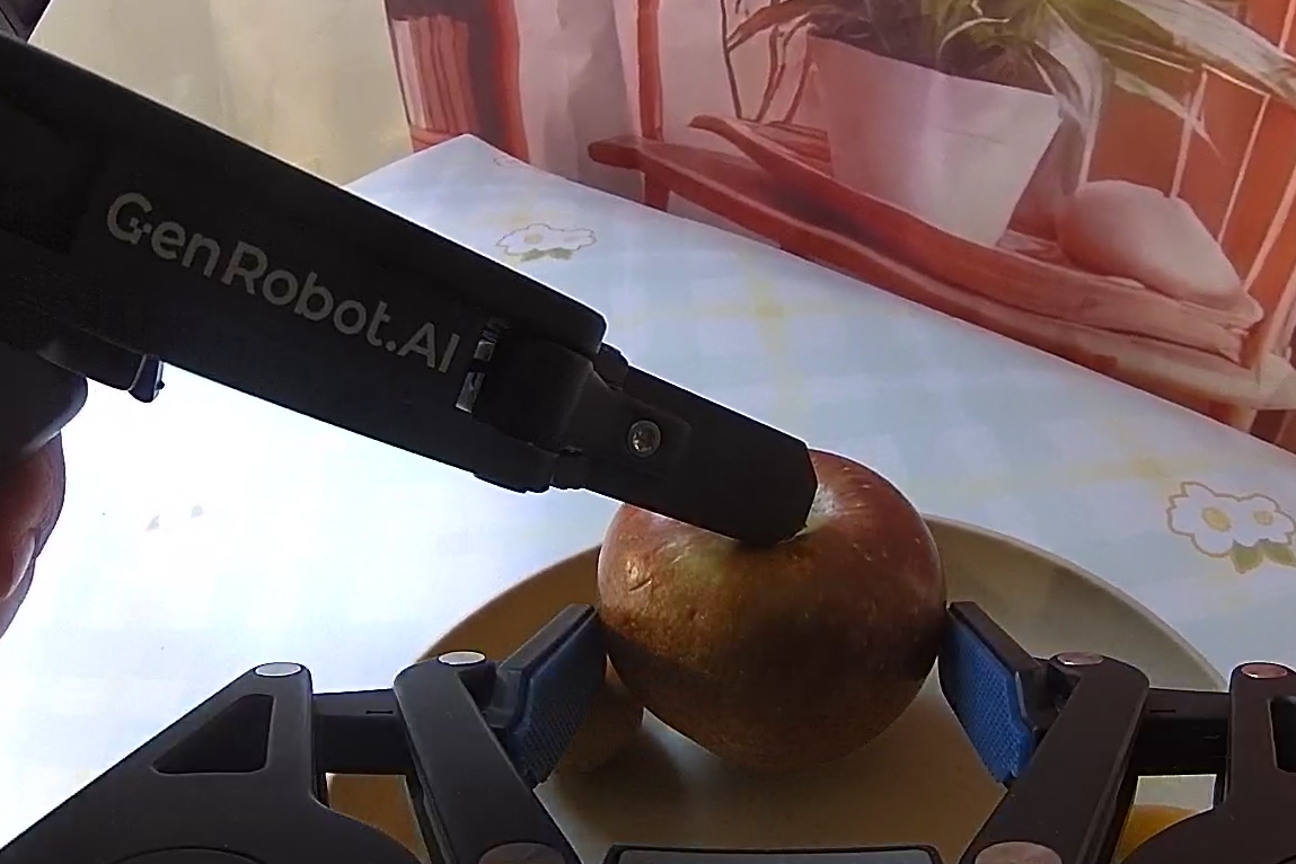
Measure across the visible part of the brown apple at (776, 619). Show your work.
Actual size ≈ 5.3 cm
Endpoints: (613, 666), (942, 572)
Apparent size = √((942 − 613)² + (666 − 572)²) = 342 px
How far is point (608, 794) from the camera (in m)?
0.167
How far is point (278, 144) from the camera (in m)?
0.823
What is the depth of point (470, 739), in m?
0.076
